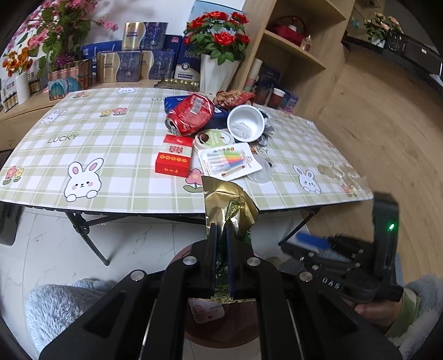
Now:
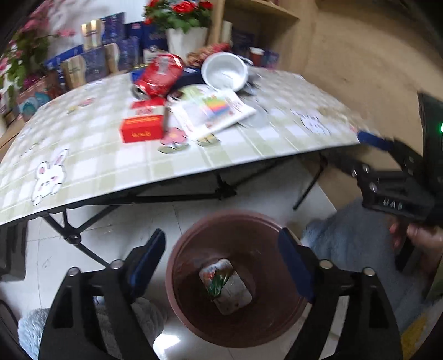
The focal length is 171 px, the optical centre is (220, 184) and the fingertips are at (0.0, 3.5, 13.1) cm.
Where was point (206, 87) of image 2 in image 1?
[228, 135]
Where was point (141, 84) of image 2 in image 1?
[175, 119]
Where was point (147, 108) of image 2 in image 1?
[178, 146]
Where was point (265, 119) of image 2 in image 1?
[268, 174]
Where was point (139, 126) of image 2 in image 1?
[171, 164]
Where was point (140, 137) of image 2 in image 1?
[170, 172]
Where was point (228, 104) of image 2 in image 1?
[242, 158]
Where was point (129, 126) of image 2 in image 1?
[162, 160]
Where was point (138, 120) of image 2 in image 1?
[170, 157]
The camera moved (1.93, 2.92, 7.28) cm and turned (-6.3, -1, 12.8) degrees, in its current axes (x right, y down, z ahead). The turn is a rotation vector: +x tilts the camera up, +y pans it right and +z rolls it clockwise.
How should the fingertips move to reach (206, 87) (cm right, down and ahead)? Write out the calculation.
Same point in image 1: (228, 135)
Lens distortion: too large to triangulate
Estimated depth ~ 26.8 cm
Right of the camera ~ -2.4 cm
Down from the camera ~ -17.2 cm
Offset = (right, down, depth) - fingertips = (-2.4, -17.2, 26.8) - (0.0, 3.5, 13.1) = (-2.4, -20.7, 13.7) cm
Is that point where the fingertips would close? no
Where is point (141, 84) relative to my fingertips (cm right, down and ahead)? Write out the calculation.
Same point in image 1: (175, 119)
Lens distortion: too large to triangulate
Estimated depth ~ 22.5 cm
Right of the camera ~ -13.0 cm
Down from the camera ~ -16.5 cm
Offset = (right, down, depth) - fingertips = (-13.0, -16.5, 22.5) - (0.0, 3.5, 13.1) = (-13.0, -20.0, 9.4) cm
Is that point where the fingertips would close? no
